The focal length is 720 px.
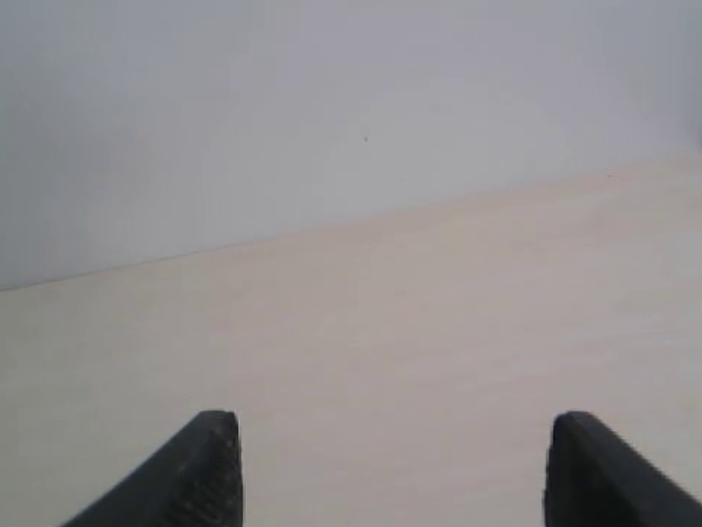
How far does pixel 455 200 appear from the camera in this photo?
0.666m

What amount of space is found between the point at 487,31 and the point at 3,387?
452 mm

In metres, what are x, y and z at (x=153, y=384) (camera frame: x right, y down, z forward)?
(-0.130, 0.080, 0.490)

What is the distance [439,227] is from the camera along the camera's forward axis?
62.3cm

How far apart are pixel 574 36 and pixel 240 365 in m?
0.384

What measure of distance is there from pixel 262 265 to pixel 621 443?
1.732 ft

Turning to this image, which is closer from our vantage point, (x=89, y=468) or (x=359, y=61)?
(x=89, y=468)

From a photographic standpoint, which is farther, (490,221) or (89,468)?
(490,221)

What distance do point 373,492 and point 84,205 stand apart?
0.387 meters

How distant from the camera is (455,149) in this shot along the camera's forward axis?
0.642m

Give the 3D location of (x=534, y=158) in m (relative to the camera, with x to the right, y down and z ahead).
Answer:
(0.169, -0.097, 0.657)

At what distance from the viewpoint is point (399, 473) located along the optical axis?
37.7cm

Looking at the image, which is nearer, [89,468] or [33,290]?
[89,468]

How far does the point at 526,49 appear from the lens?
60.2cm

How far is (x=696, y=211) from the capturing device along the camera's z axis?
569mm

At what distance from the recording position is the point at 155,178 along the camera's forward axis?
2.044 ft

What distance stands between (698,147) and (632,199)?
123 mm

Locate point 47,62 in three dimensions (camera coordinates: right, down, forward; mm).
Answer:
(-228, -152, 566)

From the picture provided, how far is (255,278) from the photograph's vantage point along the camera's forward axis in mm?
599

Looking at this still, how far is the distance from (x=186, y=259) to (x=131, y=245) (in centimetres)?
4.8

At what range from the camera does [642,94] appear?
636mm
